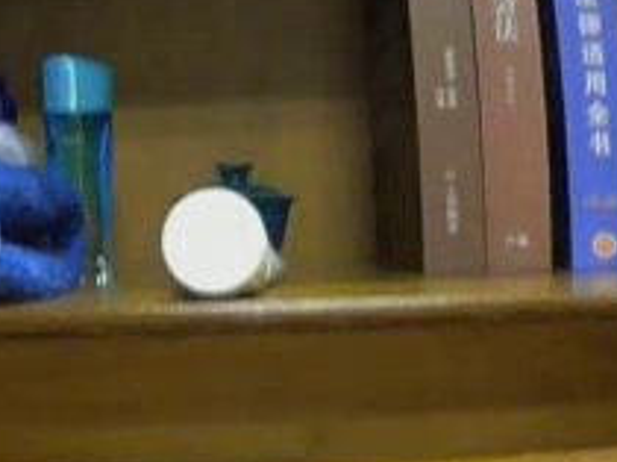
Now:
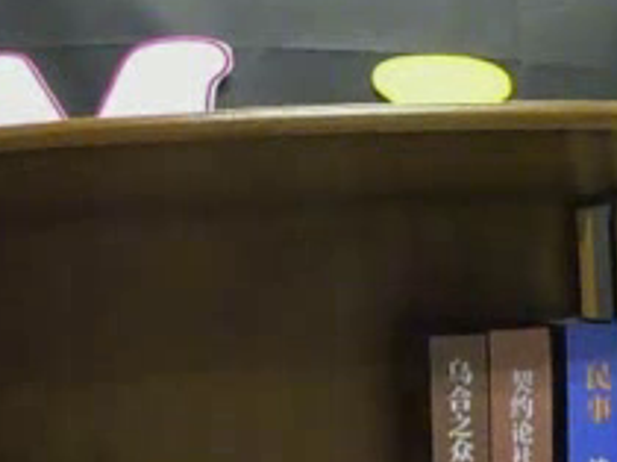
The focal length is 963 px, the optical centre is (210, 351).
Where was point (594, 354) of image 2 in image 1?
out of view
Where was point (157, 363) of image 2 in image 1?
out of view
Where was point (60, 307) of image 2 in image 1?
out of view
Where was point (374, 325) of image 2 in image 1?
out of view
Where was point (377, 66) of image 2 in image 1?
out of view
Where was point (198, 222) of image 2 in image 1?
out of view
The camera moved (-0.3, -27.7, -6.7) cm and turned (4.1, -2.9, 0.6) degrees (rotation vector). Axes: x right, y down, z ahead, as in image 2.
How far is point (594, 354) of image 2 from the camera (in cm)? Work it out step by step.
Match in image 1: out of view, so can't triangulate
Estimated depth ~ 54.7 cm
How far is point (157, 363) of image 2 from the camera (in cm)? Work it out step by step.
Match in image 1: out of view, so can't triangulate
Estimated depth ~ 73.7 cm
